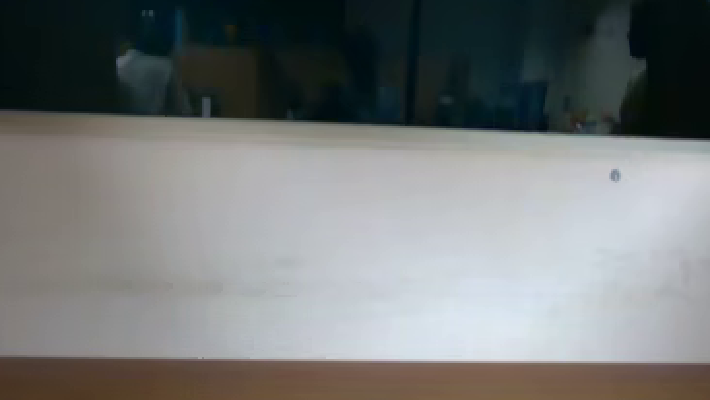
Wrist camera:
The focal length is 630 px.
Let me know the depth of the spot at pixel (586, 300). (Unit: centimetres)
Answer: Depth: 104.2 centimetres.
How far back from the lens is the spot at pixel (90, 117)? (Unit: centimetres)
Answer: Its depth is about 96.6 centimetres.
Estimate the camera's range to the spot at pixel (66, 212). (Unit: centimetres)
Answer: About 98.0 centimetres from the camera.
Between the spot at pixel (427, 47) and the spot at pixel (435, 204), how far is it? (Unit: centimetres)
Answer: They're about 24.5 centimetres apart.
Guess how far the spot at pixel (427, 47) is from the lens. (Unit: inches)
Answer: The spot at pixel (427, 47) sits about 39.3 inches away.
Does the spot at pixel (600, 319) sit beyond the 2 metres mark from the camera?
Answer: nope
